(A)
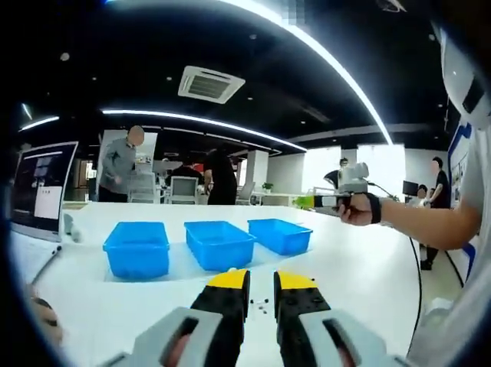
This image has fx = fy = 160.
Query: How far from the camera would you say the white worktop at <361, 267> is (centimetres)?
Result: 29.1 cm, roughly.
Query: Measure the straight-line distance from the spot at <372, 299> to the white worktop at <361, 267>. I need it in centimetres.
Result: It's about 13.1 cm.
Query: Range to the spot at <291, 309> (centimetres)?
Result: The depth is 6.2 cm.
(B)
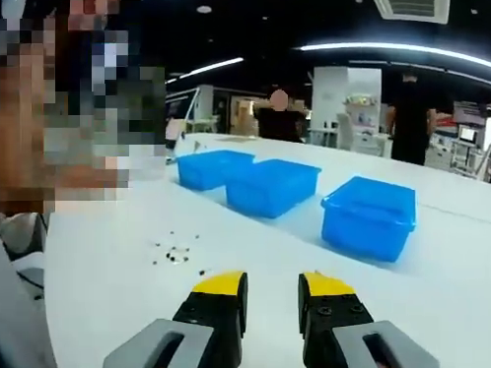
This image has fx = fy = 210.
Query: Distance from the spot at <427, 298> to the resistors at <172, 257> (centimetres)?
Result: About 28.1 cm apart.
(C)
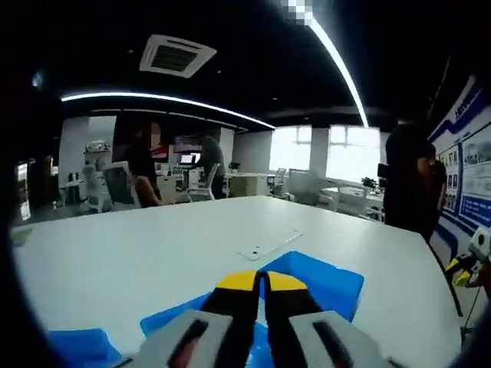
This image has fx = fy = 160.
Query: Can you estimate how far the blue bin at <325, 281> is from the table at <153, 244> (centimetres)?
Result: About 43.7 cm apart.
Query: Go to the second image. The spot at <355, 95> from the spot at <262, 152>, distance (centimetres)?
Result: approx 356.0 cm
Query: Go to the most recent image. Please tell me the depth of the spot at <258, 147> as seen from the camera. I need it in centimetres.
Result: Looks like 537.4 cm.
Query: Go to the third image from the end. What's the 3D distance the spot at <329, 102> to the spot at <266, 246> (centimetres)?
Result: About 318.7 cm, straight-line.
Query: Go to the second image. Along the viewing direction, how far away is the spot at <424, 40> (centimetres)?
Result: 171.5 cm from the camera.
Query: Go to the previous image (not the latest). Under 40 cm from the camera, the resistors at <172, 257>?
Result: yes
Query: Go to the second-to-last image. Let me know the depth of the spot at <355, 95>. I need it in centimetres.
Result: 332.4 cm.
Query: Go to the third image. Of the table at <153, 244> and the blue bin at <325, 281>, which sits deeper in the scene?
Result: The table is the farther one.
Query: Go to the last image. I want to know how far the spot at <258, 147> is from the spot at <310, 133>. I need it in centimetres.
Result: Looks like 184.1 cm.
